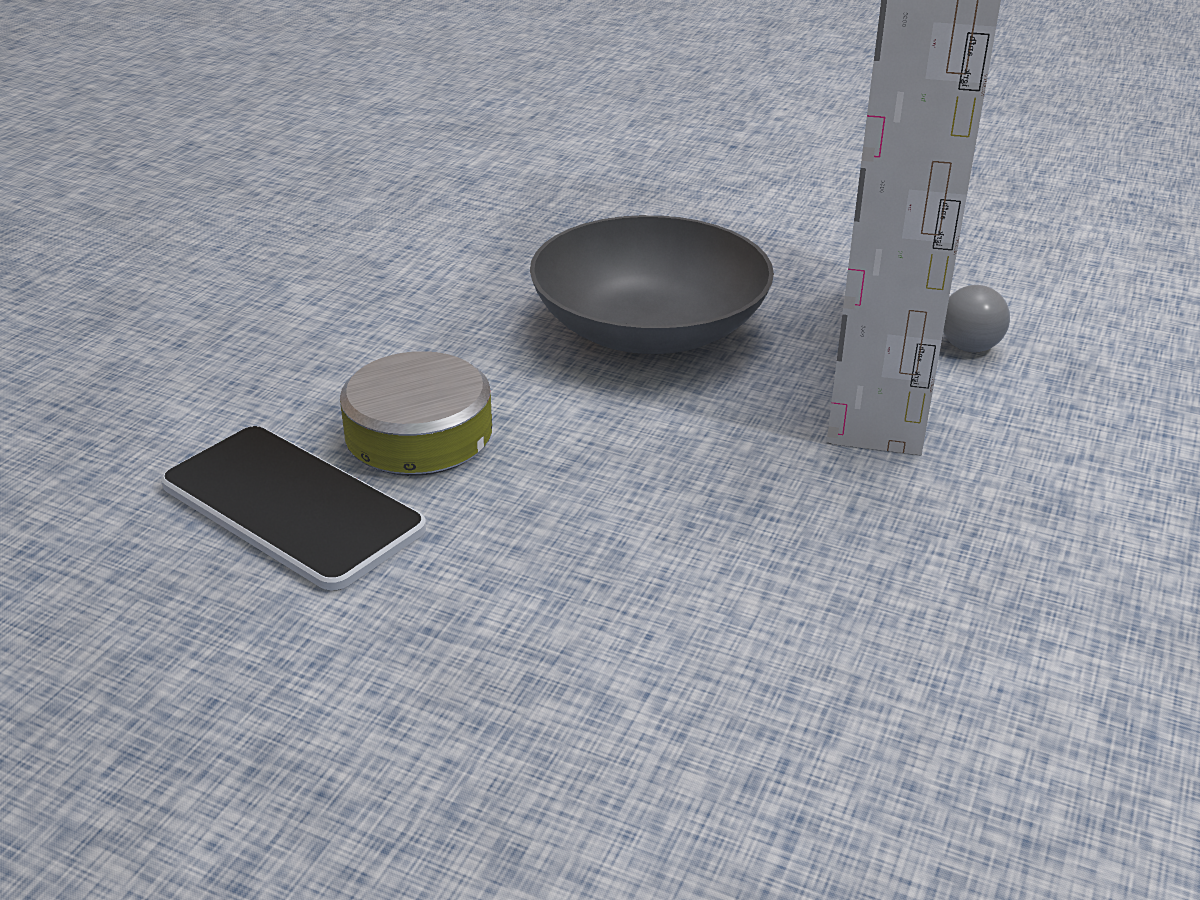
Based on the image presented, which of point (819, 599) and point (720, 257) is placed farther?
point (720, 257)

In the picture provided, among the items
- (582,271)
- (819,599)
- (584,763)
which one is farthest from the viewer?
(582,271)

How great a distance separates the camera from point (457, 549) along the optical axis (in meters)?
0.693

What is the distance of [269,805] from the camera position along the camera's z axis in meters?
0.556

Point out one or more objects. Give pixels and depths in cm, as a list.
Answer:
- can (416, 413): 73.4 cm
- ball (976, 318): 83.1 cm

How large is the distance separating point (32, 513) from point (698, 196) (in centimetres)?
56.1

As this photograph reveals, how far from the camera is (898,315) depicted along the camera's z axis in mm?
717

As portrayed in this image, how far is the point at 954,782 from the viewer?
1.860ft

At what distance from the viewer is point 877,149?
66.8cm

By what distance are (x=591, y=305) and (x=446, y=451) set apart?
0.204 m

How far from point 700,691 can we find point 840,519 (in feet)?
0.500

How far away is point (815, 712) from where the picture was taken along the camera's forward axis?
600 millimetres

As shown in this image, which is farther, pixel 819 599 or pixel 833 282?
pixel 833 282

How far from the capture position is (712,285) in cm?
90.7

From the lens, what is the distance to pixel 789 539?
2.300 feet

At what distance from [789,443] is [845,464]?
3.6cm

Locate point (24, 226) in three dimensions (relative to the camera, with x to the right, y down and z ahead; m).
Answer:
(-0.433, -0.168, 1.004)

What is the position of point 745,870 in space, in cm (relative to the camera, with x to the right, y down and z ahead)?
(5.8, 16.7, 53.0)
